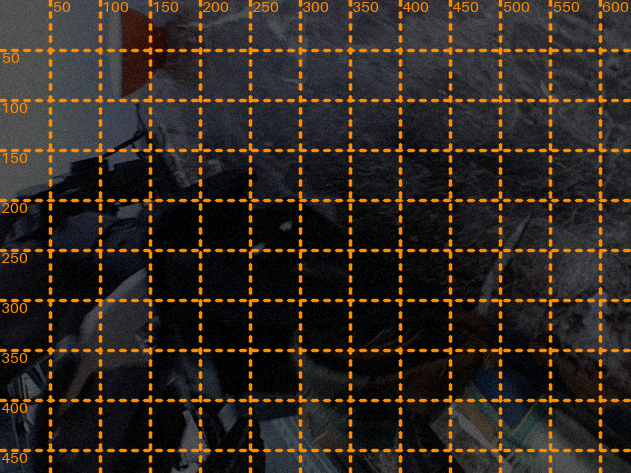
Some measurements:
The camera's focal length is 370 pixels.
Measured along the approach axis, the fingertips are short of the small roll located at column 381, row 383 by 1 cm.
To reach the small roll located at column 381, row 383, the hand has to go right.
